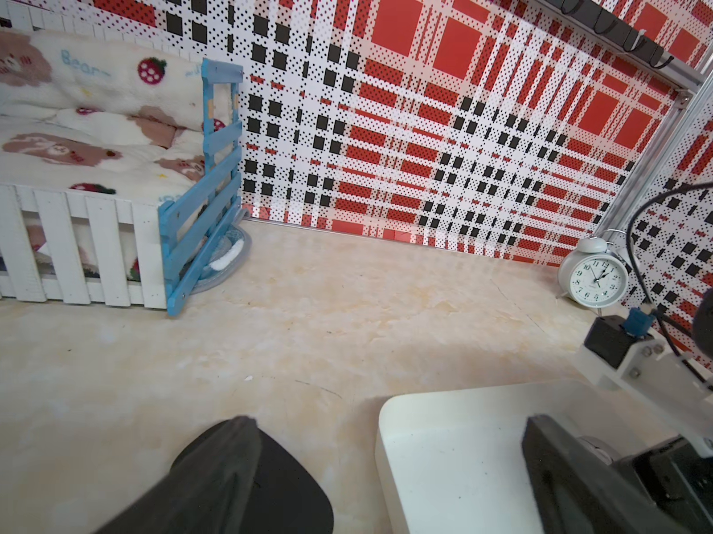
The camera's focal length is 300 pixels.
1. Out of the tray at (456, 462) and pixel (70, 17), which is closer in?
the tray at (456, 462)
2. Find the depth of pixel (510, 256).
76.5 cm
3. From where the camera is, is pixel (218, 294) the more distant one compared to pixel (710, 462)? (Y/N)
Y
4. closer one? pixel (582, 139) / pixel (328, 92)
pixel (328, 92)
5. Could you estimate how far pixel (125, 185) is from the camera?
32.3 cm
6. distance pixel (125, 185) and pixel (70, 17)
26.1 cm
